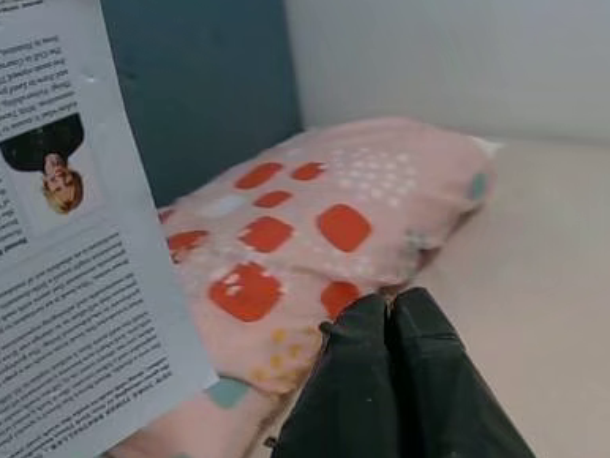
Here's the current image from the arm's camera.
Question: Compute the norm of the vector from point column 313, row 244 to point column 70, row 185. Answer in inches.
Answer: 19.8

Question: Is point column 321, row 278 out past 10 in from the camera? Write 1 for yes and 0 for no.
Answer: 1

Question: Is it point column 70, row 185 or point column 149, row 334 that's farther from the camera?
Answer: point column 149, row 334

Question: Check which of point column 604, row 177 and point column 313, row 244 is farther from the camera.
Answer: point column 604, row 177

Question: Do you think point column 16, row 436 or point column 242, row 280 is closer to the camera?
Answer: point column 16, row 436

Question: Now find how far point column 242, row 280 is from point column 149, row 334. Answer in inches.
Answer: 16.0

Question: Determine the distance from point column 321, row 278 to point column 604, row 177. Answer in inches.
Answer: 20.0

